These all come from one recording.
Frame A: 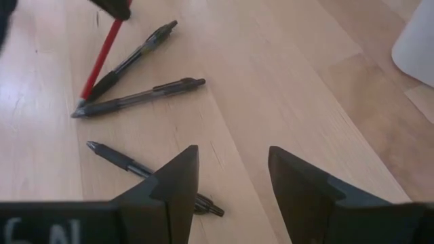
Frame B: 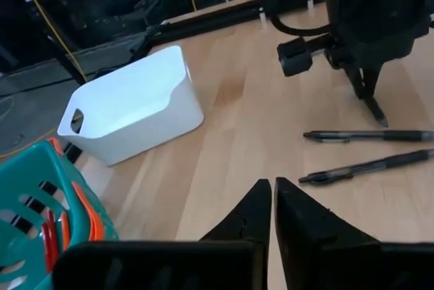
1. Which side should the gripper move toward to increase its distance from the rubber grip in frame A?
Right.
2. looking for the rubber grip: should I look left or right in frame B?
Right.
